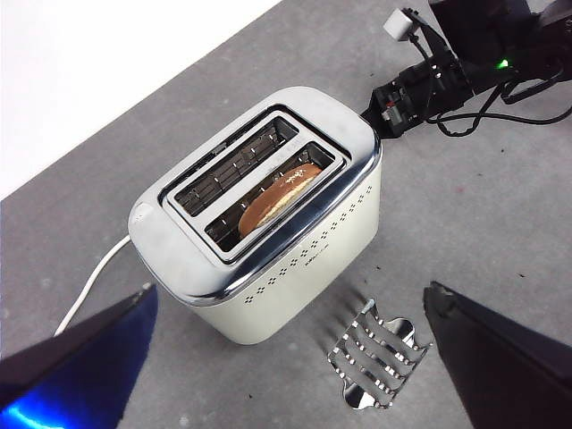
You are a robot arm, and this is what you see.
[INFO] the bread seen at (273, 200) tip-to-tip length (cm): 9.6
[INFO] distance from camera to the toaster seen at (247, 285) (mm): 348
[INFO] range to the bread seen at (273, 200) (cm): 37.4
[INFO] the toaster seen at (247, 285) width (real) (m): 0.242
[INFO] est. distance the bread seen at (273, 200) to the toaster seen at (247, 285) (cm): 8.1
